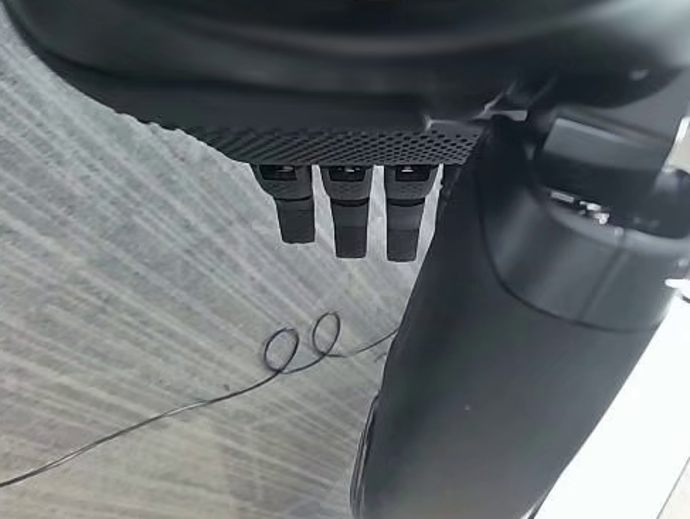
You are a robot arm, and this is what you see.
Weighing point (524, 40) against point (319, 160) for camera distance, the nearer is point (524, 40).
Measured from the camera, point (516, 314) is 6.0 cm away.
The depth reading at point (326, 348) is 93.7 cm.
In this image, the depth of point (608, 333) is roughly 5.9 cm.
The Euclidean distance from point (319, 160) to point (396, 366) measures 5.4 cm.
